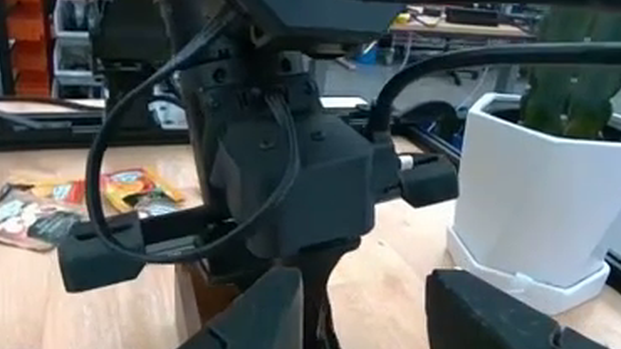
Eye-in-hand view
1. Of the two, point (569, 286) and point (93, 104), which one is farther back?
point (93, 104)
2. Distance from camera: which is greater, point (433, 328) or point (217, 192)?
point (217, 192)
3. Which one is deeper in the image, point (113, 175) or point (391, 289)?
point (113, 175)
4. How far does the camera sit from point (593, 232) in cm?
38.9
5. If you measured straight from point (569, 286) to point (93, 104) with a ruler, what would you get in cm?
59.6
